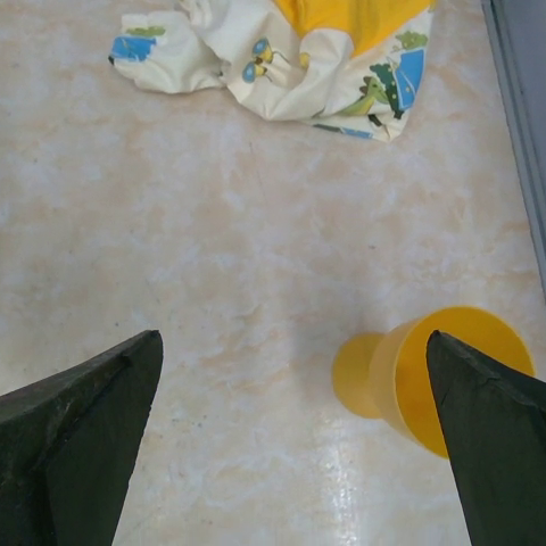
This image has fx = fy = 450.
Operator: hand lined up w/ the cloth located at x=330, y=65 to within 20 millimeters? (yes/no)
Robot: No.
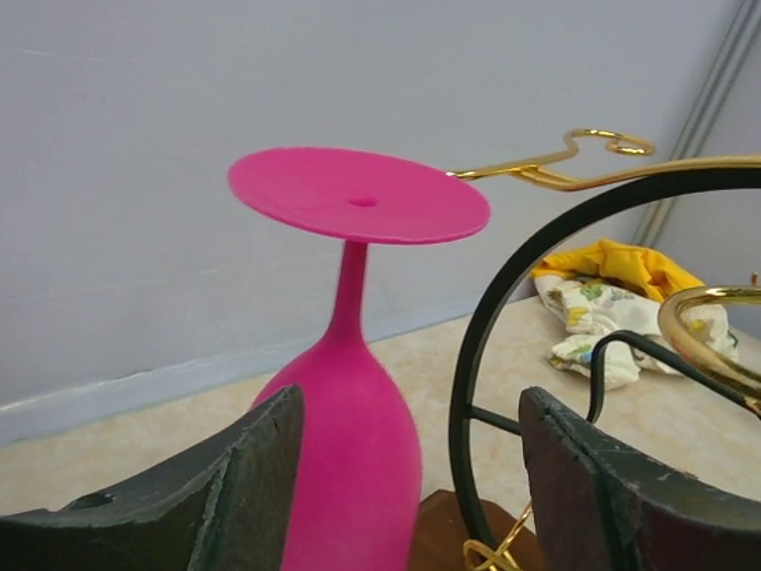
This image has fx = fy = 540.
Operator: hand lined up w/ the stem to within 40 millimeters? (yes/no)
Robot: Yes.
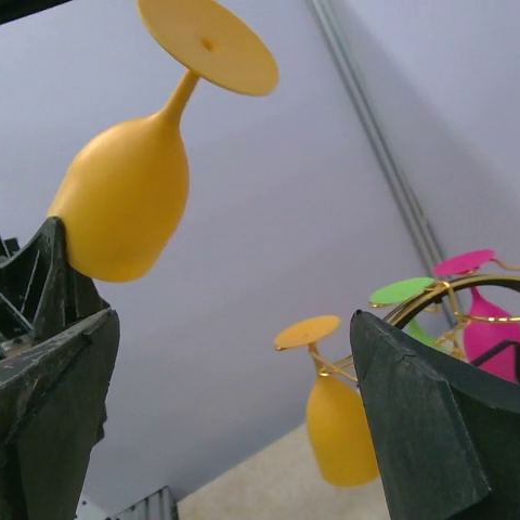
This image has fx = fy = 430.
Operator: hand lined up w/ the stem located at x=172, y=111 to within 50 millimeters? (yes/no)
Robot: Yes.
